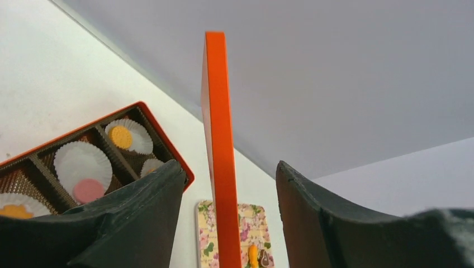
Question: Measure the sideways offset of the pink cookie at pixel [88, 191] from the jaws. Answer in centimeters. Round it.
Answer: 23 cm left.

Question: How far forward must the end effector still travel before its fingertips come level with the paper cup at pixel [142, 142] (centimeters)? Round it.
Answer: 22 cm.

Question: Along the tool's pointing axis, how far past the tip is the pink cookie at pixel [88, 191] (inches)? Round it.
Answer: 4 in.

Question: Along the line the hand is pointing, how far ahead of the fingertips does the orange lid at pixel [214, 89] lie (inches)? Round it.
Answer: 2 in.

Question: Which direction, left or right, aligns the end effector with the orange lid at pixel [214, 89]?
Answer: Left.

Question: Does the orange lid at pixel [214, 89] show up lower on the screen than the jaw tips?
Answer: No.

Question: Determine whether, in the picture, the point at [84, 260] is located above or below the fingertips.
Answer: Below.

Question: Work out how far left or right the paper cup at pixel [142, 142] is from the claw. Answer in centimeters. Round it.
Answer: 19 cm left.

